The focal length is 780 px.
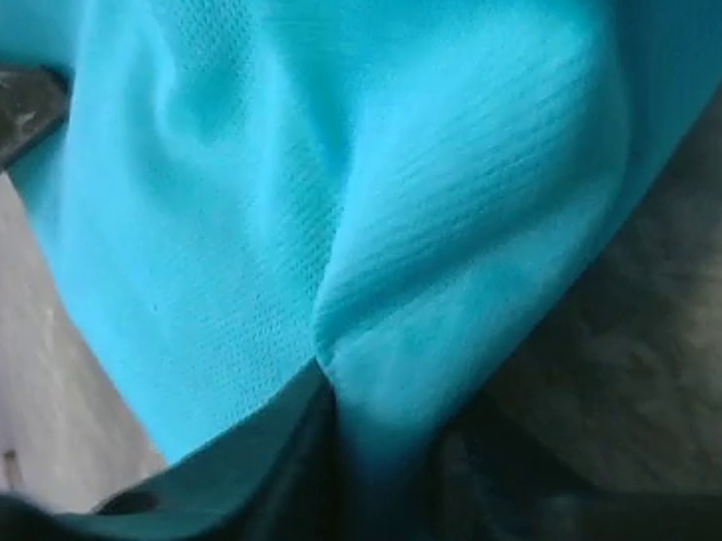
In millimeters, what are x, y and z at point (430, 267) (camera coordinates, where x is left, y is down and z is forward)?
(-9, 0, 98)

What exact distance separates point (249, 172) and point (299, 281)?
24mm

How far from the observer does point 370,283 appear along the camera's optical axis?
0.338 ft

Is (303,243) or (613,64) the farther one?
(303,243)

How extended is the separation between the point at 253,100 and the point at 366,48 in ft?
0.110

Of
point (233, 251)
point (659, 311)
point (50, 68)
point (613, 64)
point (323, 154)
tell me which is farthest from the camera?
point (50, 68)

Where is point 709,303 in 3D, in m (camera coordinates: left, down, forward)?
(-0.045, 0.004, 0.098)

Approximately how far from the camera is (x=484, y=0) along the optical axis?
0.310ft

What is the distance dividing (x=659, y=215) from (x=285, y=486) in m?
0.059

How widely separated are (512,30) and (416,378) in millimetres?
45

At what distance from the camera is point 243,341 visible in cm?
14.7

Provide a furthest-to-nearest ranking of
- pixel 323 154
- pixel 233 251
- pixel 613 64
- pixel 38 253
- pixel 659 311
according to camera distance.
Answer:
pixel 38 253
pixel 233 251
pixel 323 154
pixel 659 311
pixel 613 64

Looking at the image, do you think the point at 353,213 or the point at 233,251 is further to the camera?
the point at 233,251

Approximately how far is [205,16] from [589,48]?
0.085 meters

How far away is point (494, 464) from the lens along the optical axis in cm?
8.6

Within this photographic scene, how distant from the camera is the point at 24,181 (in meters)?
0.243

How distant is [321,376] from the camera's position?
118mm

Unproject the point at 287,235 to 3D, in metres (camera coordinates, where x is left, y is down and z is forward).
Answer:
(0.012, -0.006, 0.134)

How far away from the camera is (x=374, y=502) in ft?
0.351

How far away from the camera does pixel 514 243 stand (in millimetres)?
94

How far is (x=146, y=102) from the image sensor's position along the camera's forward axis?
169 millimetres

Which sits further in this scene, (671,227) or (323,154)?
(323,154)

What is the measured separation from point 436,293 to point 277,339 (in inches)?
1.92
